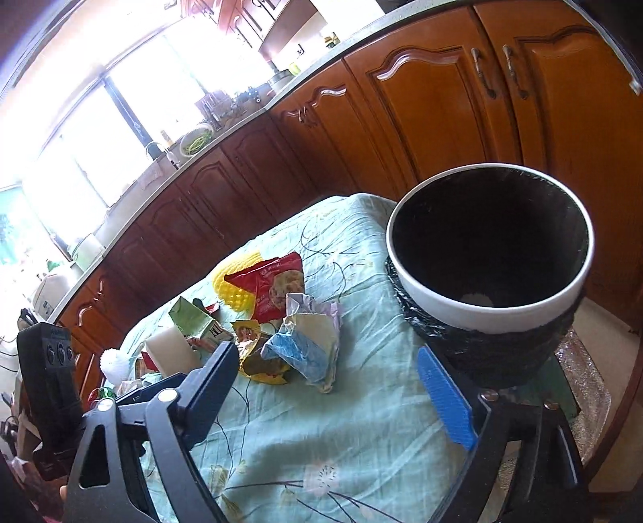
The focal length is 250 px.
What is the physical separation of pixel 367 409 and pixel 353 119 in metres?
0.902

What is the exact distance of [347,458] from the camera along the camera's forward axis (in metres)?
0.134

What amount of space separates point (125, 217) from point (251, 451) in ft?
7.128

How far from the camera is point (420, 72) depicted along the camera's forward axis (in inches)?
15.87

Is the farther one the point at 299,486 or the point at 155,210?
the point at 155,210

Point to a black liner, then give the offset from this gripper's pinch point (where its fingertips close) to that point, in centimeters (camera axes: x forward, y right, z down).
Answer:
(490, 274), offset (16.3, 22.7, -3.9)

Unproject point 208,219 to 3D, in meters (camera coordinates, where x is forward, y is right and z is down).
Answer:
(1.396, -0.739, -0.352)

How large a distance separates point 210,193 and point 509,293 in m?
1.532

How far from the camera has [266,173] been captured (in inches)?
56.65

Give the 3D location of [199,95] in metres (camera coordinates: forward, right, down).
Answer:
(1.494, -1.095, -1.548)

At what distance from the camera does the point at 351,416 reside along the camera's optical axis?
154mm

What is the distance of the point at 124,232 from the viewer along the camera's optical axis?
1160 mm

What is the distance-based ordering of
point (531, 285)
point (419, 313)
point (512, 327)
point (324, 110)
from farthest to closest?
point (324, 110), point (531, 285), point (419, 313), point (512, 327)

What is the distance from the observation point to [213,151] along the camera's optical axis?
48.83 inches

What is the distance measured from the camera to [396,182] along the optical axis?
875mm

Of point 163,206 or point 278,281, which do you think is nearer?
point 278,281

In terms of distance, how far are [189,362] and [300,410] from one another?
0.155 meters

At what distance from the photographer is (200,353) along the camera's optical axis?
278 millimetres

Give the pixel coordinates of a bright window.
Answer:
[120,133]
